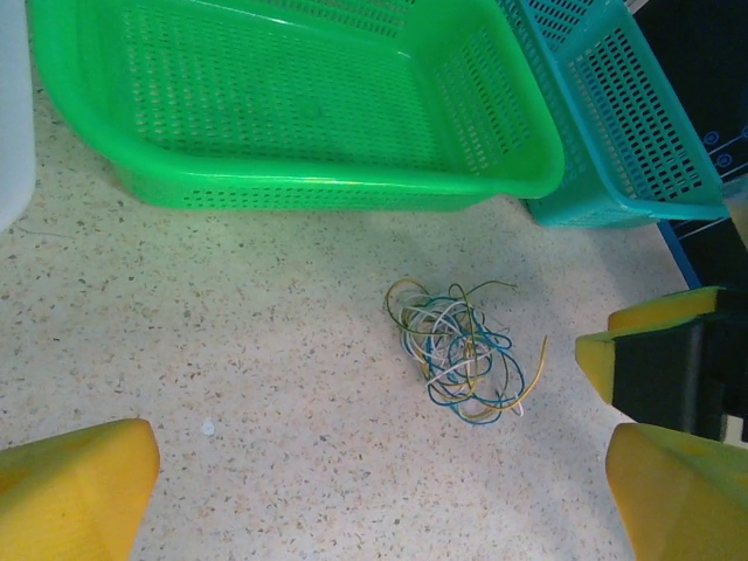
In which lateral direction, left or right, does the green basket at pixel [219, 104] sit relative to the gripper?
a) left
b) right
a
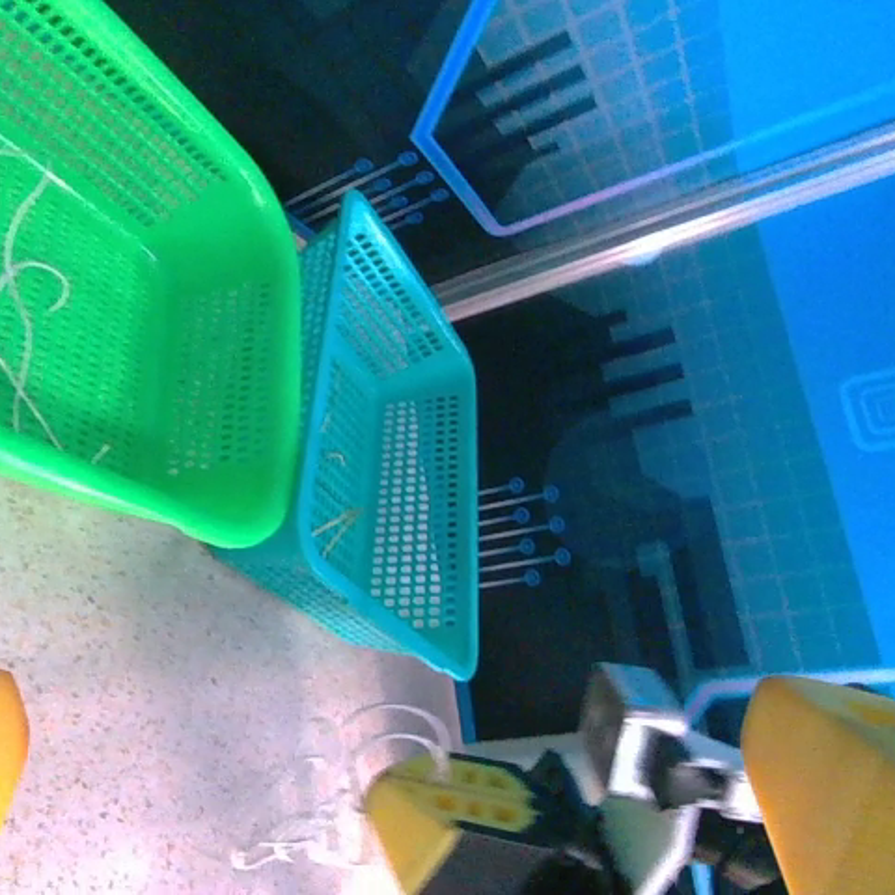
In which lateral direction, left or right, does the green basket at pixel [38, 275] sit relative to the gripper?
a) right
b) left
b
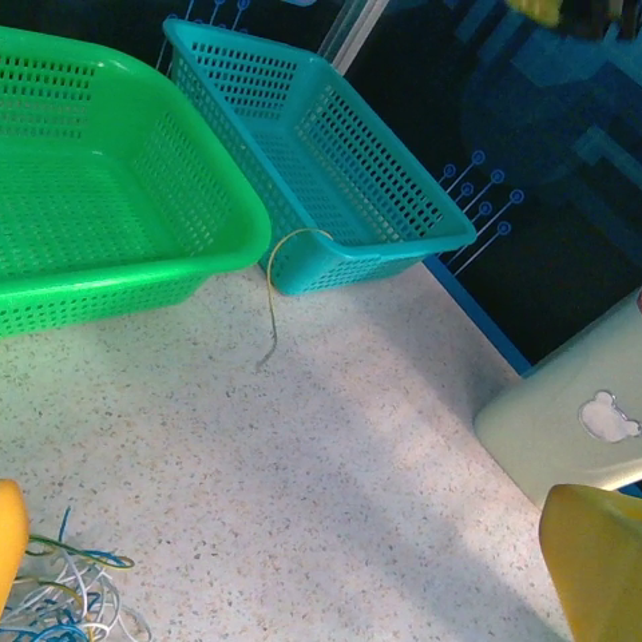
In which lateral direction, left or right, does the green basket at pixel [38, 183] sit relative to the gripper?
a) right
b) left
b
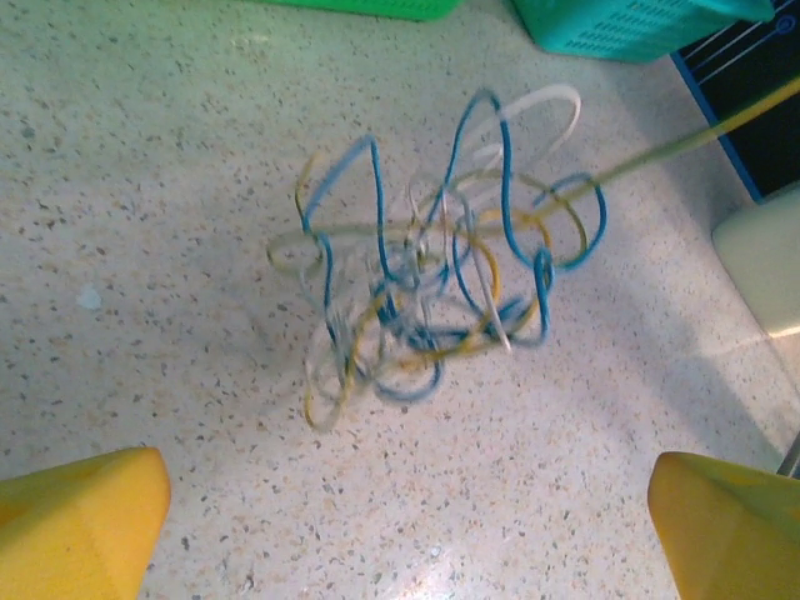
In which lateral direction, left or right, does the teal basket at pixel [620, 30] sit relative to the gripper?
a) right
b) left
a
